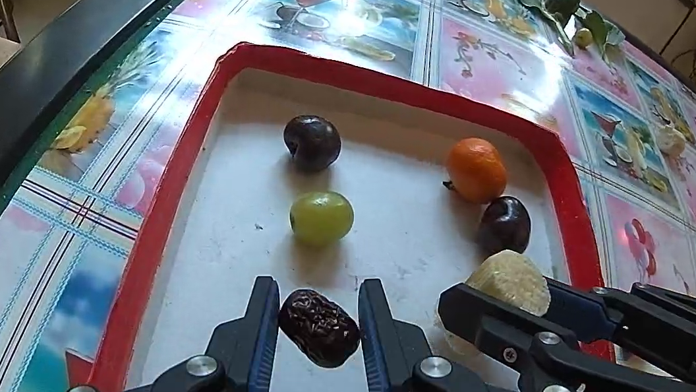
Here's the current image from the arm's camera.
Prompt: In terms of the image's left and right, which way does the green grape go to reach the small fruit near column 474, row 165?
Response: Right

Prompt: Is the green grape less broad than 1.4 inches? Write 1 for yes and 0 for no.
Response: 1

